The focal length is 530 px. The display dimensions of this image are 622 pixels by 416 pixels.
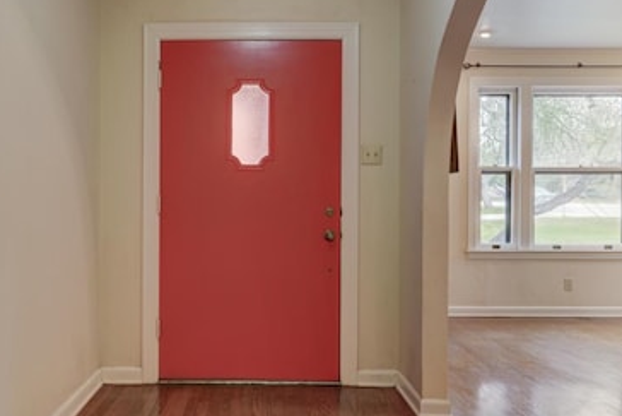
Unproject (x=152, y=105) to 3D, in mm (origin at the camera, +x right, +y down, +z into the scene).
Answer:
(-935, -602, 3005)

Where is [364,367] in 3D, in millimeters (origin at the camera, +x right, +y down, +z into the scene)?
(298, 927, 3136)

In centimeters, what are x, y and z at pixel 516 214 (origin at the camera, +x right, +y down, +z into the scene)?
(193, 6, 529)

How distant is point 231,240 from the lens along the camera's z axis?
307 cm

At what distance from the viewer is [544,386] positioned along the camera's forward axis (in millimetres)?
3323

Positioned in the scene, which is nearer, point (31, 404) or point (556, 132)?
point (31, 404)

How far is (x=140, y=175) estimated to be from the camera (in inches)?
118

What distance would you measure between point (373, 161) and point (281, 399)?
144 centimetres

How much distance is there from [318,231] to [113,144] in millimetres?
1312

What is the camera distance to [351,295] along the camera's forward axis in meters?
3.11

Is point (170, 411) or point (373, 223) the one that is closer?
point (170, 411)

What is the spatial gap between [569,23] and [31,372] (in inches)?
180

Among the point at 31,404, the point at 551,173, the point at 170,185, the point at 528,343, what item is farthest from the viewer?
the point at 551,173

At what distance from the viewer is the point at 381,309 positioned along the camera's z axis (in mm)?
3150

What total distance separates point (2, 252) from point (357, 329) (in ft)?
6.51

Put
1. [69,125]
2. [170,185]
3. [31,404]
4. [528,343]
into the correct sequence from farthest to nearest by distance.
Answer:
[528,343] → [170,185] → [69,125] → [31,404]

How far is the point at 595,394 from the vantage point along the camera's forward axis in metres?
3.22

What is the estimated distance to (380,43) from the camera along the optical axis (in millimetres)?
3142

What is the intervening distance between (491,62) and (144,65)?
3483mm

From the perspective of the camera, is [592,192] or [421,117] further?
[592,192]

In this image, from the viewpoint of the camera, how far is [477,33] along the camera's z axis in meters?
4.65

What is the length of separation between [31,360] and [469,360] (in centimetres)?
286

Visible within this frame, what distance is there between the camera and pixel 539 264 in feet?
17.3
